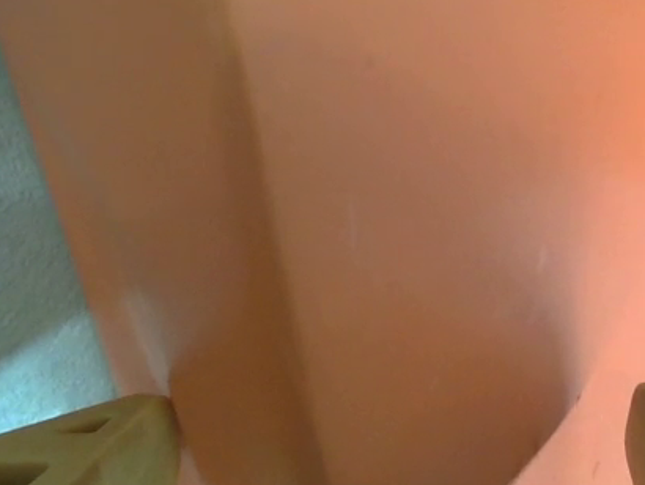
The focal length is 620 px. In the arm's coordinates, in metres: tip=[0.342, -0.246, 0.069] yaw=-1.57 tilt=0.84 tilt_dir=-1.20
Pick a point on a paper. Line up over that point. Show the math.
Paper: at (414, 162)
Going straight down, the gripper lands at: (396, 413)
Offset right in the picture ≈ -0.012 m (as if seen from straight overhead; perspective puts the point's pixel right of the landing spot)
Offset up in the picture ≈ 0.042 m
Picture right, in the arm's axes = (cos(yaw), sin(yaw)) = (cos(-1.57), sin(-1.57)) = (0.001, -1.000)
Picture up, in the arm's axes = (-sin(yaw), cos(yaw)) = (1.000, 0.001)
Move = offset right · picture right + offset up · picture up = -0.012 · (0.001, -1.000) + 0.042 · (1.000, 0.001) = (0.042, 0.012) m
Target = tip + move = (0.342, -0.246) + (0.042, 0.012) = (0.384, -0.234) m
Distance to move = √(0.042² + 0.012²) = 0.044 m
Lined up before moving (within 0.02 m)? 0.044 ≥ 0.02, so no
